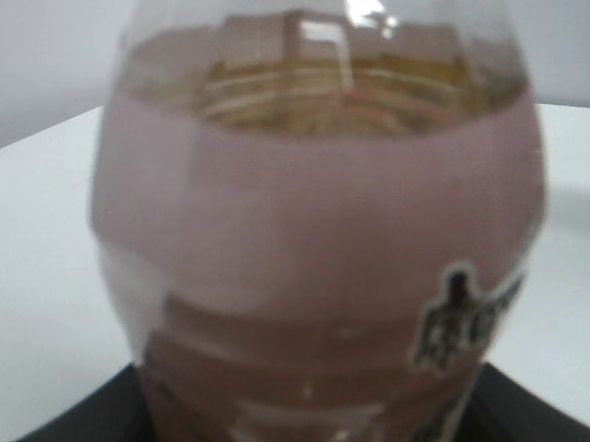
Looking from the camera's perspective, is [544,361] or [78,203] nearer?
[544,361]

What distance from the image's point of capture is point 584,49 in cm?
45.3

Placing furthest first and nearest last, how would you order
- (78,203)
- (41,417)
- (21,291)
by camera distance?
(78,203) > (21,291) > (41,417)

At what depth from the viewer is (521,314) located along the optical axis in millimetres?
249

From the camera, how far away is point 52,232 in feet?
0.946

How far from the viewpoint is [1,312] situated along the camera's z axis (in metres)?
0.236

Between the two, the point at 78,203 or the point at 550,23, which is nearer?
the point at 78,203

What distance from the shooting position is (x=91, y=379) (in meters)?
0.207

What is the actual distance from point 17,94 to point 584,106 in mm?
601

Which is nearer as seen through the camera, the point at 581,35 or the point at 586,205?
the point at 586,205

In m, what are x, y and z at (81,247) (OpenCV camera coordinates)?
(-0.131, 0.025, 0.279)

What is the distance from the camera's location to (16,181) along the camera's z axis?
33.1 cm

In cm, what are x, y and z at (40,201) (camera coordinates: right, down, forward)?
(-17.5, -0.3, 31.5)

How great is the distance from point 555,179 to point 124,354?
333mm

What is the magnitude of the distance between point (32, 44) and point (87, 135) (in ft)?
0.574

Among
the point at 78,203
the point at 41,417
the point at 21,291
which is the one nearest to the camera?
the point at 41,417

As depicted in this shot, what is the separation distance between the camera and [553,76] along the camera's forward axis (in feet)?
1.586

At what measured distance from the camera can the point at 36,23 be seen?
47.6 cm

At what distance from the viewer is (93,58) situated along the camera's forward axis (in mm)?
534

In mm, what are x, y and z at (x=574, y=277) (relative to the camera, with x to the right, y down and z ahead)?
(167, 43, 274)

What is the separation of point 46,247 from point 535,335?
281 mm

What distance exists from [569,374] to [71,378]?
0.234 m

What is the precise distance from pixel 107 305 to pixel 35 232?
0.084 metres
